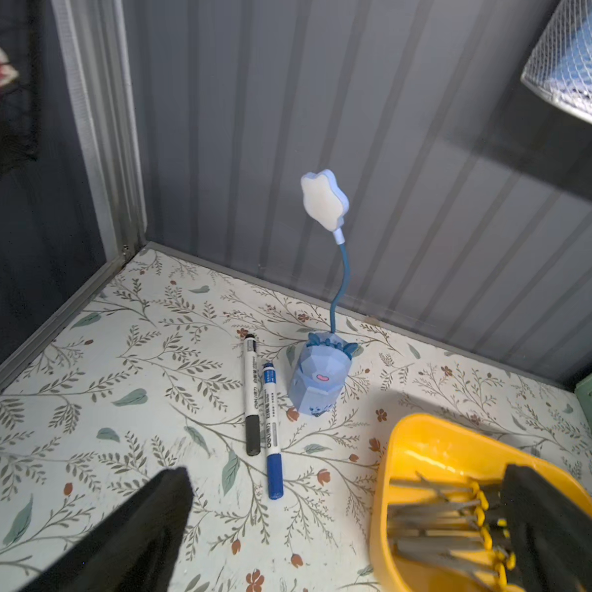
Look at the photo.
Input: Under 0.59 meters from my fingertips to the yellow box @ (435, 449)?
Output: yes
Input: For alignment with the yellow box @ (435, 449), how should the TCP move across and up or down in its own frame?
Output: right: 0.110 meters and down: 0.234 meters
